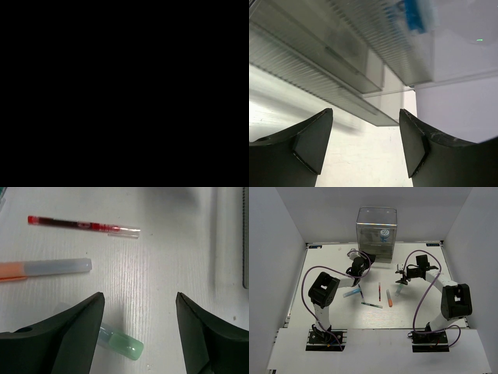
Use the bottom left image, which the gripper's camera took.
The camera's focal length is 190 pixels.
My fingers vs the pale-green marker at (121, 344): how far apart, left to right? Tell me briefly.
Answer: Something like 2.6cm left.
